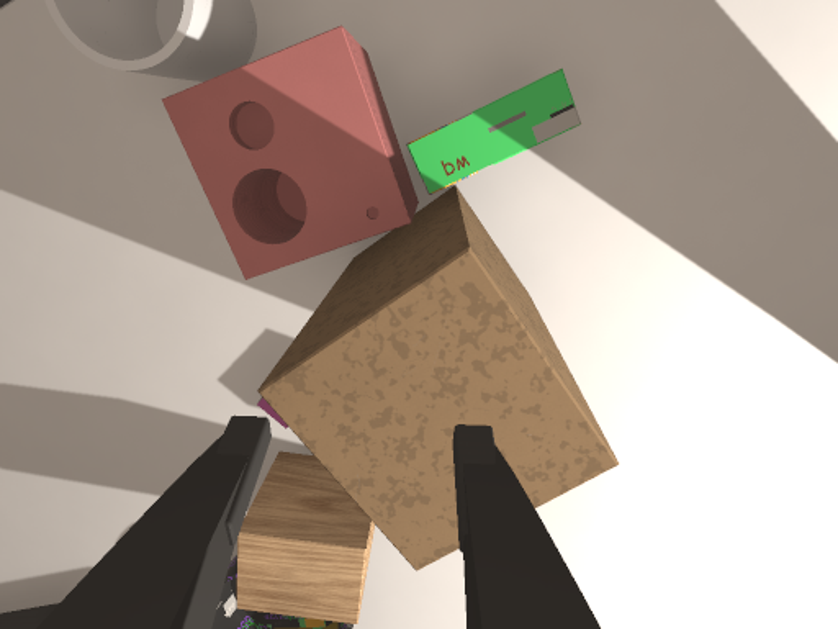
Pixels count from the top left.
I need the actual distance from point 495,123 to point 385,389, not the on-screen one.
6 inches

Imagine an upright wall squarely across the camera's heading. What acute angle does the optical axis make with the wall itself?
19°

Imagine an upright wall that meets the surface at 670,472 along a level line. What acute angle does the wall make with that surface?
90°

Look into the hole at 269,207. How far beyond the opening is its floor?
3 inches

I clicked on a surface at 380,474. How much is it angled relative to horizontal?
0°

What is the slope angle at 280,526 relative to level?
90°

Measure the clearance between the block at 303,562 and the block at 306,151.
6 inches

